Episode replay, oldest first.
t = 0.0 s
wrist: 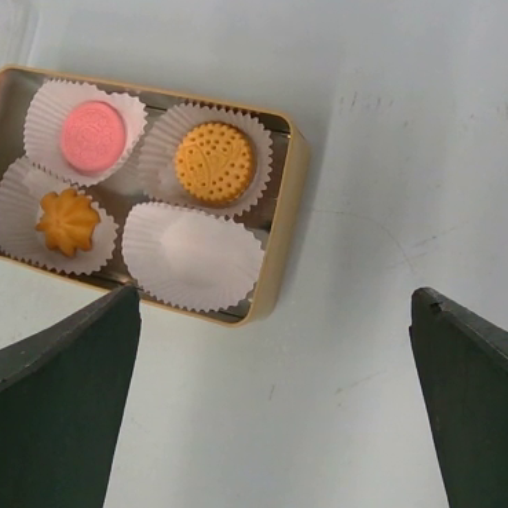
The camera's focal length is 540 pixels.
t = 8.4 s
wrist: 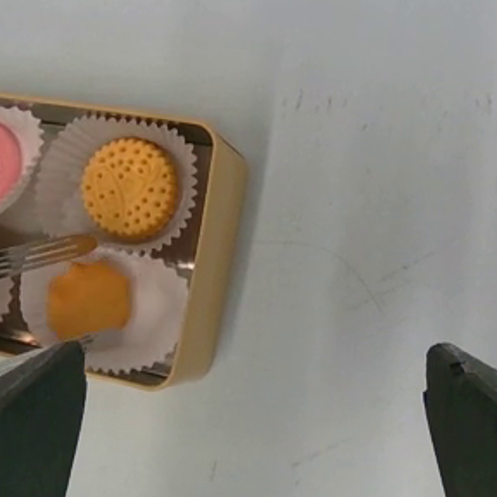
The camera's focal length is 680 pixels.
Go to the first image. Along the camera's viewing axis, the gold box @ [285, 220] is 301mm out.
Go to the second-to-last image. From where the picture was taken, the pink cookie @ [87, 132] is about 342mm away.
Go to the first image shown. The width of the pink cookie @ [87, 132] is 46mm.
